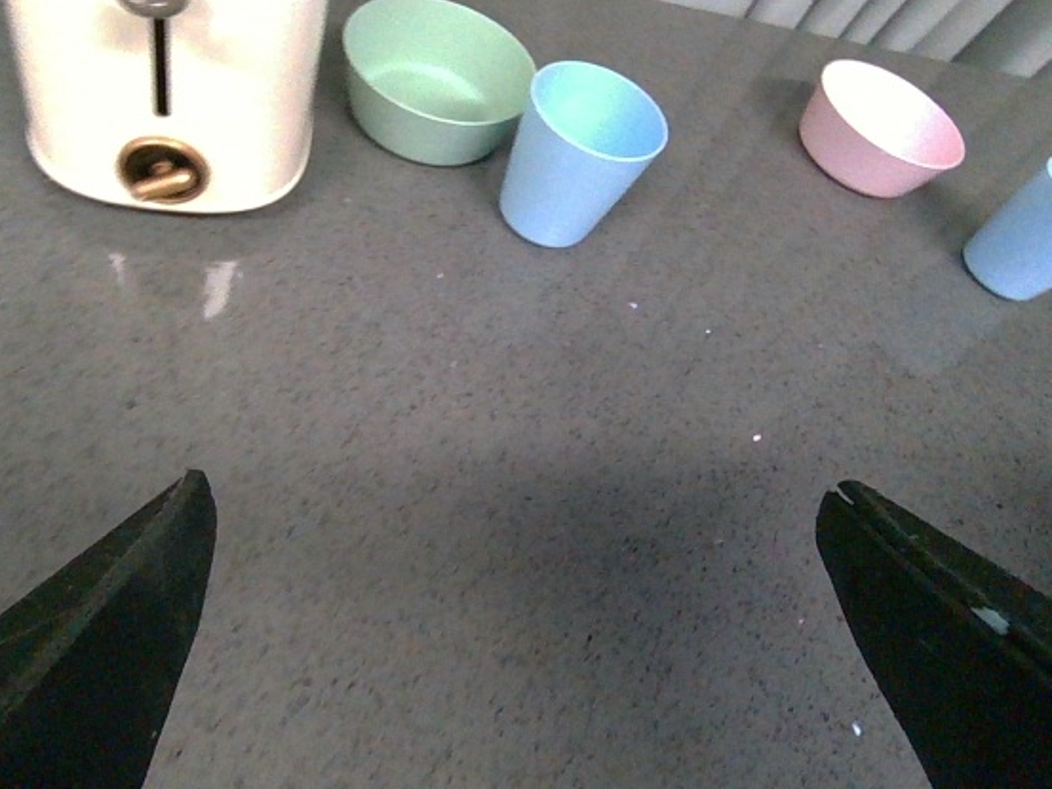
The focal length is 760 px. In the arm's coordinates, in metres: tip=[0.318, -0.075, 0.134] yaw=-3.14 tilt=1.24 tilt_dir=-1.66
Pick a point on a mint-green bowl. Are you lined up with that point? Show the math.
Mint-green bowl: pixel (436, 75)
Spot straight below the gripper: (289, 787)
Error right in the picture ≈ 0.036 m
Error up in the picture ≈ 0.410 m
Picture right, in the arm's axes = (cos(yaw), sin(yaw)) = (cos(-3.14), sin(-3.14)) = (-1.000, -0.002)
Picture up, in the arm's axes = (-sin(yaw), cos(yaw)) = (0.002, -1.000)
Move = error right * picture right + error up * picture up = 0.036 * (-1.000, -0.002) + 0.410 * (0.002, -1.000) = (-0.035, -0.410) m
Target = tip + move = (0.318, -0.075) + (-0.035, -0.410) = (0.283, -0.485) m
Distance to move = sqrt((-0.035)^2 + (-0.410)^2) = 0.411 m
Lined up (within 0.02 m)? 0.411 >= 0.02, so no
